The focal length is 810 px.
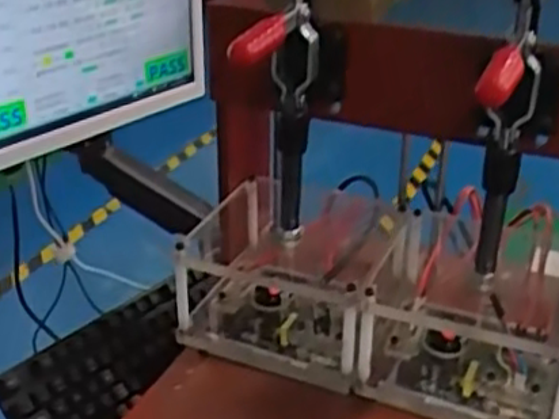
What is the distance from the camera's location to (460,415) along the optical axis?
1.984 feet

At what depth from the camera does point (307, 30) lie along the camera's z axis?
1.807 feet

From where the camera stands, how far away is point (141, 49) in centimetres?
82.8

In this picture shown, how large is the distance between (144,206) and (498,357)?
2.126 feet

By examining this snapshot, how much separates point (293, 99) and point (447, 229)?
19.2 cm

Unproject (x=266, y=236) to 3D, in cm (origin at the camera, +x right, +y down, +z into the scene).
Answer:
(-1.2, 2.6, 76.3)

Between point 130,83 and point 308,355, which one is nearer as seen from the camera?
point 308,355

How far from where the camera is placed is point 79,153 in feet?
3.069

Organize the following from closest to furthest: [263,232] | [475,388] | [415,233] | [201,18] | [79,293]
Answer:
[475,388], [415,233], [263,232], [201,18], [79,293]

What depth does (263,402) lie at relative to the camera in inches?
25.08

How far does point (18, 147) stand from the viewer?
71.0 cm

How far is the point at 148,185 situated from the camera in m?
1.077

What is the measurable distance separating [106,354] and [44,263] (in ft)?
6.051

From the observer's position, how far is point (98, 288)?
40.10 inches

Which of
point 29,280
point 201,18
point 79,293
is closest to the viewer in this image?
point 201,18

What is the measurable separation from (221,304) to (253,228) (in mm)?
80

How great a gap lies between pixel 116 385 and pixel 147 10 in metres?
0.372

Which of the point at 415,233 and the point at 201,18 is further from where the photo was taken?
the point at 201,18

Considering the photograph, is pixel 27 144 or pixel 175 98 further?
pixel 175 98

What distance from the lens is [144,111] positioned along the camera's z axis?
0.807 meters

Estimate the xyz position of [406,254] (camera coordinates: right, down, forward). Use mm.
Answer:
(106, 37, 678)

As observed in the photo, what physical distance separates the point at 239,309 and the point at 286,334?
0.172ft

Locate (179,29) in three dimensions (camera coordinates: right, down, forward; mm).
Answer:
(-116, -210, 948)
